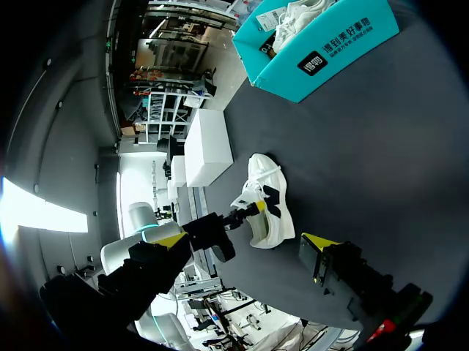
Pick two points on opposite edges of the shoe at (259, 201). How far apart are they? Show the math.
Real span ≈ 27.4 cm
Edges: (252, 155), (267, 248)
Apparent span = √((267 - 252)² + (248 - 155)²) = 94 px
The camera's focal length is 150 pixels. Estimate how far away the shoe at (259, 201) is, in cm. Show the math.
Distance from the camera = focal length × real span / apparent span = 150 × 27.4 / 94 = 43.7 cm
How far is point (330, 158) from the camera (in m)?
0.310
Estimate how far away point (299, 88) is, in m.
0.309
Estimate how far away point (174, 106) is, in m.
3.597
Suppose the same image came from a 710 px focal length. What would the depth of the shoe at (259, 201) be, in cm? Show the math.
Distance from the camera = focal length × real span / apparent span = 710 × 27.4 / 94 = 207.0 cm
